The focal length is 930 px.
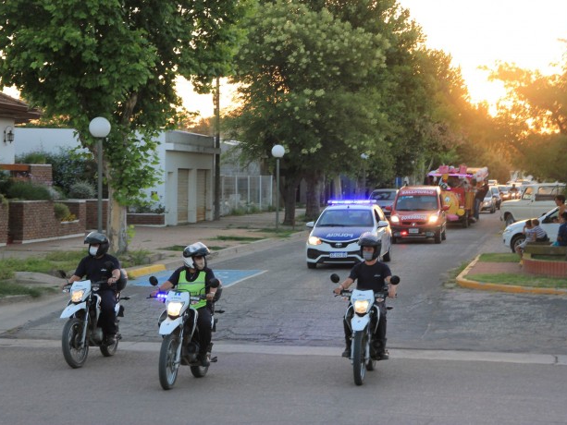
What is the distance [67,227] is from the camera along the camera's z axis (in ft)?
100

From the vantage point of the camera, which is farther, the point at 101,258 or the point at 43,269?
the point at 43,269

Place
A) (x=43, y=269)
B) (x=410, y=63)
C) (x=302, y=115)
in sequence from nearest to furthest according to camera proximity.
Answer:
(x=43, y=269), (x=302, y=115), (x=410, y=63)

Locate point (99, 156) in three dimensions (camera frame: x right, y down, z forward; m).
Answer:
(-3.99, -1.21, 20.13)

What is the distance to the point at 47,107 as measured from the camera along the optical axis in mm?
22211

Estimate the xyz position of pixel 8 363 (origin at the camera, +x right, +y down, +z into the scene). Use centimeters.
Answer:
(-323, 178, 1094)

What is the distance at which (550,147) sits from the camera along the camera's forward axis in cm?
1786

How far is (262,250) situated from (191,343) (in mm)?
18853

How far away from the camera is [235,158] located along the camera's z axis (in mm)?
47713

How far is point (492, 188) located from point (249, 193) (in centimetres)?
1796

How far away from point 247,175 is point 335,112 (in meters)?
17.5

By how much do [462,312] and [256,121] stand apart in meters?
25.4

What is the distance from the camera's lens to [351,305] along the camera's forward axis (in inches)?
387

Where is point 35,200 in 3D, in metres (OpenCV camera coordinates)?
(-7.70, -0.39, 28.84)

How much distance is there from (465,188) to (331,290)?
25.5 meters

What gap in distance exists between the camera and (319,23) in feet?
125

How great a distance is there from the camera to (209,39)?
23.1m

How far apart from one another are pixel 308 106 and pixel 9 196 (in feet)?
44.2

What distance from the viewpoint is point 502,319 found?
14.0m

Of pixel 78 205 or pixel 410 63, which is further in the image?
pixel 410 63

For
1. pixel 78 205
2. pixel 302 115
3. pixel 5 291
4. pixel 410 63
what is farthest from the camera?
pixel 410 63

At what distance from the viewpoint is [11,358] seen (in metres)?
11.3

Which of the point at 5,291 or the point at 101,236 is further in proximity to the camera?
the point at 5,291
